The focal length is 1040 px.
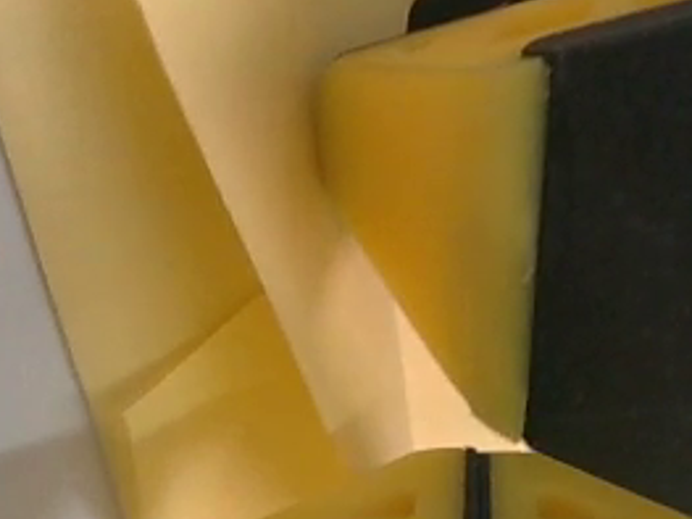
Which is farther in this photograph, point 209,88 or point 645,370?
point 209,88

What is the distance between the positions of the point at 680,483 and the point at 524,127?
34mm

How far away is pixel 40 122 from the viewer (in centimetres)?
9.9

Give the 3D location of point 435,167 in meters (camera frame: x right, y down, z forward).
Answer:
(0.008, -0.008, 0.089)

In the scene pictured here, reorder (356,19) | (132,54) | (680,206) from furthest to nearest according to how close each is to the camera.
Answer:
(356,19)
(132,54)
(680,206)

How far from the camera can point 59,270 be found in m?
0.10

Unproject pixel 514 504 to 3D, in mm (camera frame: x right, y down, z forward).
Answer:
(13, 18, 81)

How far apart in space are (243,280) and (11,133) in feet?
0.10

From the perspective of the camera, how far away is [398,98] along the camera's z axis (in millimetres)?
93

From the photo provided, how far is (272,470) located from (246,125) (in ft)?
0.13

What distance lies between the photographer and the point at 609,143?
76mm

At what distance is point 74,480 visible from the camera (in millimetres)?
104

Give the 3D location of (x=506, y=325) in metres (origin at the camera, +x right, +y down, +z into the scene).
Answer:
(0.013, 0.005, 0.087)

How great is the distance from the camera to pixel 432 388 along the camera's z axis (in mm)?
137

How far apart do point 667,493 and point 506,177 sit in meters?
0.03

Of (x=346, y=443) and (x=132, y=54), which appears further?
(x=346, y=443)

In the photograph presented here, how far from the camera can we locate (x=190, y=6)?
0.11m

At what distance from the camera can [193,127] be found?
108 millimetres

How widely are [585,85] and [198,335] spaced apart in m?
0.05

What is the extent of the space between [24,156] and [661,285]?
58 mm

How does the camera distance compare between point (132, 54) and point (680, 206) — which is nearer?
point (680, 206)

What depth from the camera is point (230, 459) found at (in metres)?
0.12

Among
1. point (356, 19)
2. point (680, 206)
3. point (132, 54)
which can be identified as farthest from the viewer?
point (356, 19)
